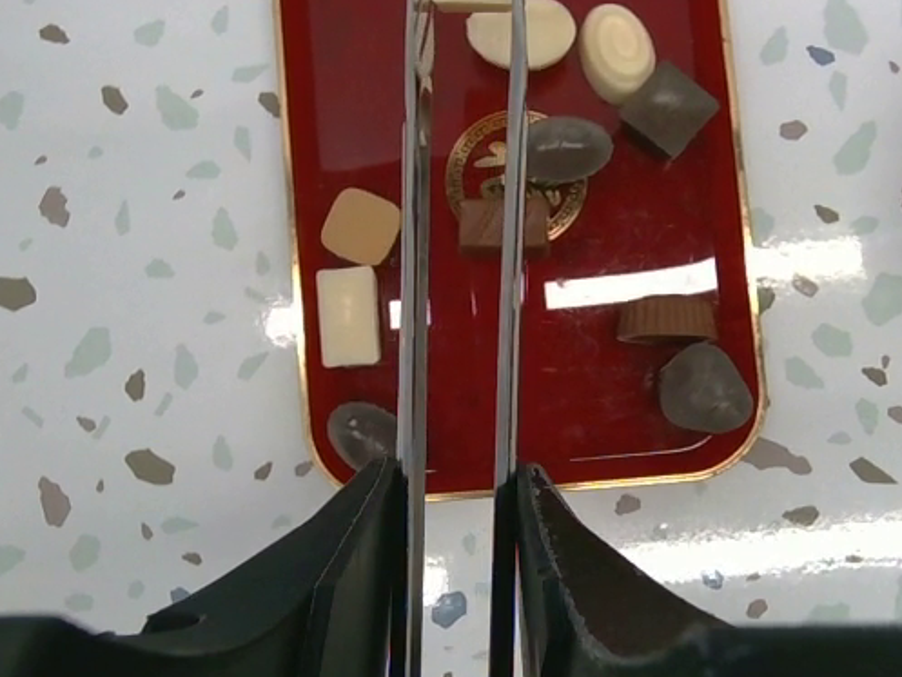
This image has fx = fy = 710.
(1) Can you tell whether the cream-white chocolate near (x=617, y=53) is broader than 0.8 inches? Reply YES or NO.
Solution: YES
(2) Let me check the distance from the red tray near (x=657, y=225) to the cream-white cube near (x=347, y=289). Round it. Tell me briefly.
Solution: Straight line: 5 inches.
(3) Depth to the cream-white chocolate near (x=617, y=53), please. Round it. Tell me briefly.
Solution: Approximately 10 inches.
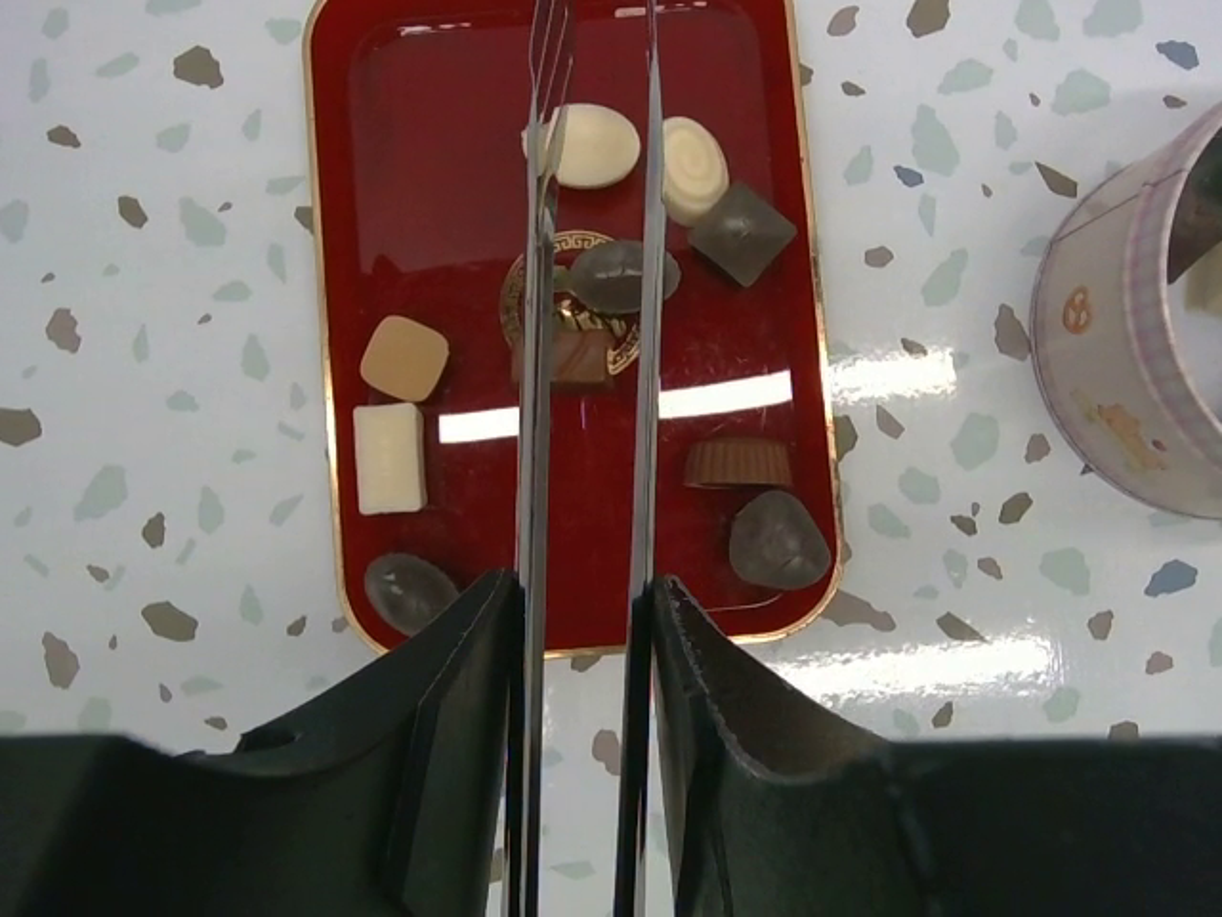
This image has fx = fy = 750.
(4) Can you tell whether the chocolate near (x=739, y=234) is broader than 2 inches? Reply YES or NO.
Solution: NO
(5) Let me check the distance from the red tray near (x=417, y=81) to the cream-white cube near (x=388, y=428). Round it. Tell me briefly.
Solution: Straight line: 5 inches.
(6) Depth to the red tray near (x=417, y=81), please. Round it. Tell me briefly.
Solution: Approximately 11 inches.
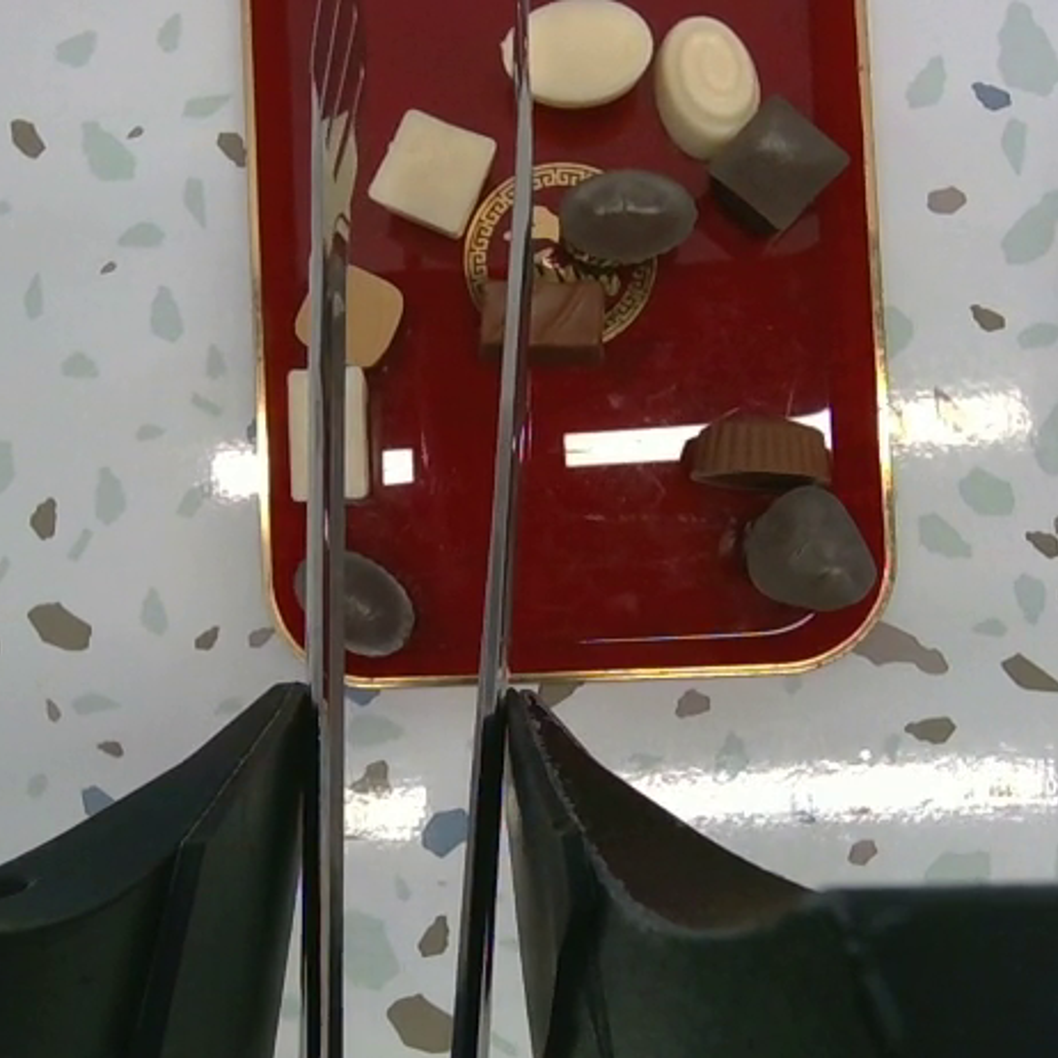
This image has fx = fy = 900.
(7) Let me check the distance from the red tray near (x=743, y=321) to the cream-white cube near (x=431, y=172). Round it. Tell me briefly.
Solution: Straight line: 4 inches.
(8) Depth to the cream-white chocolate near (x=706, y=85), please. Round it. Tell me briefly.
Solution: Approximately 9 inches.
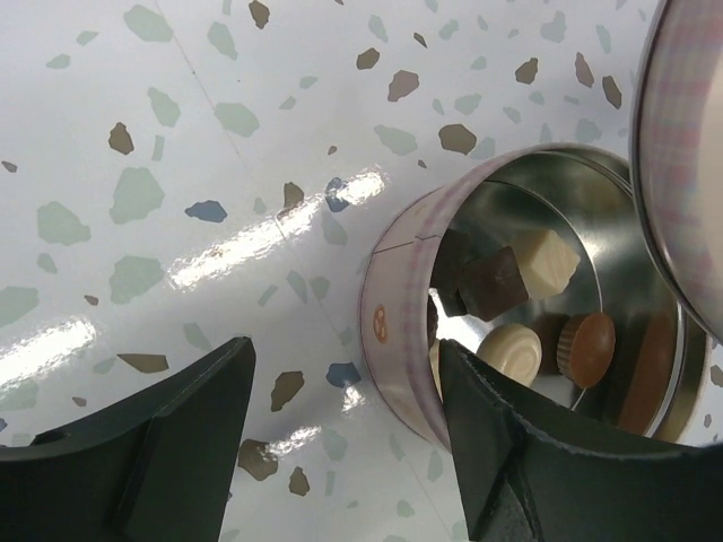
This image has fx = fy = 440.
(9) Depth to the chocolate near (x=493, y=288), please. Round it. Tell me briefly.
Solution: Approximately 7 inches.
